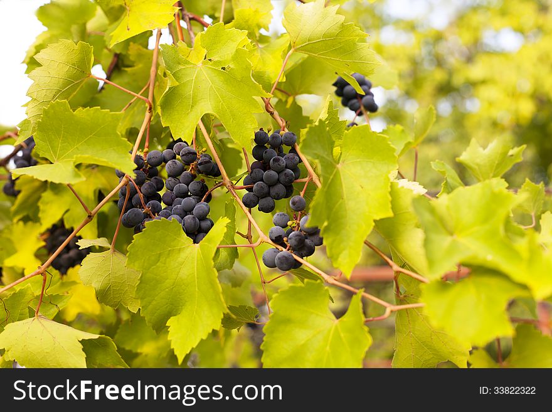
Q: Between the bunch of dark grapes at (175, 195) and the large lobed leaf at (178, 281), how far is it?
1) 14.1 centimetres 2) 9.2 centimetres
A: 2
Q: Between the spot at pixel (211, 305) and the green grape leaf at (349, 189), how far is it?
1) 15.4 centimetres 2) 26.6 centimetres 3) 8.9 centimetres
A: 1
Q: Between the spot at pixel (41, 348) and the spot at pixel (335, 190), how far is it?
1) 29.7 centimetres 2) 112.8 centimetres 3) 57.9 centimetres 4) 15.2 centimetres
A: 1
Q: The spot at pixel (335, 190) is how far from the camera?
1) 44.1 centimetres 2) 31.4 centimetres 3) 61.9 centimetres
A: 3
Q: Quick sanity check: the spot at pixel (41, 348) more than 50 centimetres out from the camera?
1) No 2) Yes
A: 2
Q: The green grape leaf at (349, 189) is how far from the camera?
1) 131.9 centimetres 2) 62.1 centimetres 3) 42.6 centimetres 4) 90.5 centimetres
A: 2
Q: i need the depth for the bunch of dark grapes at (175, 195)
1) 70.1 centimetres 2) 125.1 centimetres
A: 1
